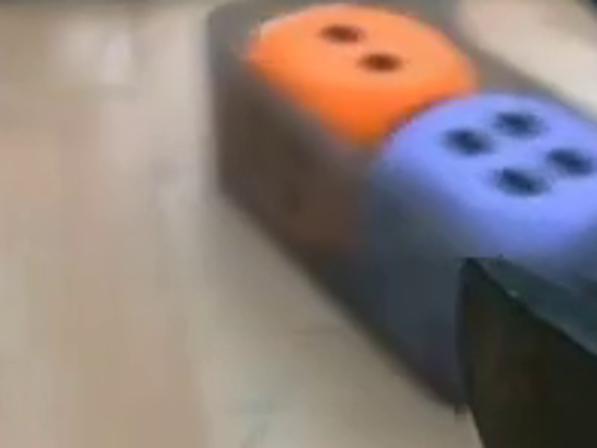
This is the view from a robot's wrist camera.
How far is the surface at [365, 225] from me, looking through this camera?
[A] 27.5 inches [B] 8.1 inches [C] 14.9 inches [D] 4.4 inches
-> [C]
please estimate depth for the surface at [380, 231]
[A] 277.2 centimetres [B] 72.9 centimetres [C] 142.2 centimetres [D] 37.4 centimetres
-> [D]
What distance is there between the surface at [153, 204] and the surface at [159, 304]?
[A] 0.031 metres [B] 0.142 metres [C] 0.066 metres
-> [C]
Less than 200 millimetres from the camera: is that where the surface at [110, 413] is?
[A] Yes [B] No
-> [B]
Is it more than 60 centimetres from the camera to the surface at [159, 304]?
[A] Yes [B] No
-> [B]
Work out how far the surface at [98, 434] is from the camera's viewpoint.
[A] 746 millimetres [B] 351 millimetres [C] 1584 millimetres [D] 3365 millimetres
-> [B]
